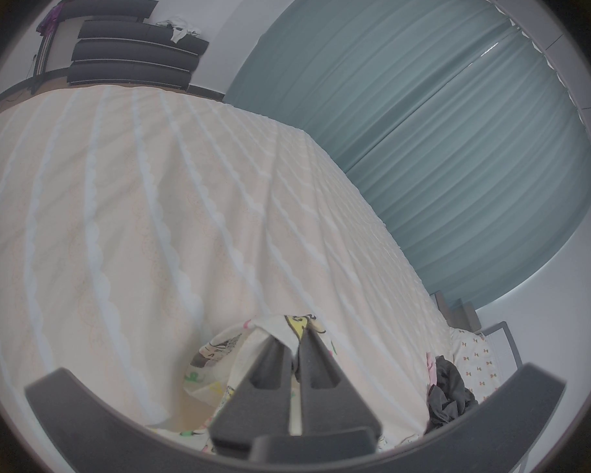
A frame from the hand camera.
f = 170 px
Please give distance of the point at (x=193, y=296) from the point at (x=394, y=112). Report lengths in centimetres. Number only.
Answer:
141.4
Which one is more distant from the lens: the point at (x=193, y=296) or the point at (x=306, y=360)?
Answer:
point at (x=193, y=296)
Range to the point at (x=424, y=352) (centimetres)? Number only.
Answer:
40.7
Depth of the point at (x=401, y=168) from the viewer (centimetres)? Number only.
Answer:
100.8
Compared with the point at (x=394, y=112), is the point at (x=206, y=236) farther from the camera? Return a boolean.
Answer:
False
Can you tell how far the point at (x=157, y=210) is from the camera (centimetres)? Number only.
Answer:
15.9
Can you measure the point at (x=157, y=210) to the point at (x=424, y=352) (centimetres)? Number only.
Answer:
77.2
